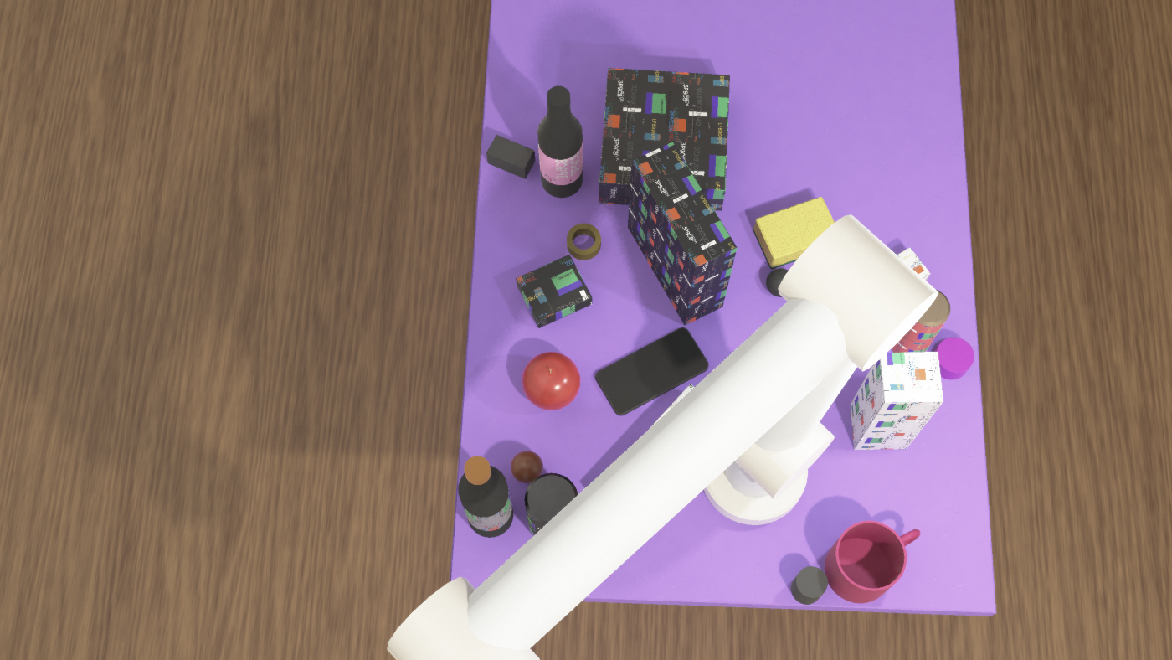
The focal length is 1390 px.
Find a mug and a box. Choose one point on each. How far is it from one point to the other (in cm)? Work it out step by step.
Mug: at (866, 560), depth: about 177.9 cm
Box: at (511, 157), depth: about 195.3 cm
Offset across the image: about 71.3 cm
Depth offset = 195.3 - 177.9 = 17.4 cm
Straight-line distance = sqrt(offset across the image^2 + depth offset^2) = sqrt(71.3^2 + 17.4^2) = 73.4 cm
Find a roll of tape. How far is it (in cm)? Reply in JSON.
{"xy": [579, 231], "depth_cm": 193.7}
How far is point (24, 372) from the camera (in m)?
2.848
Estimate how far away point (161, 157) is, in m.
3.022
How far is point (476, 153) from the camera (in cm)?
302.4
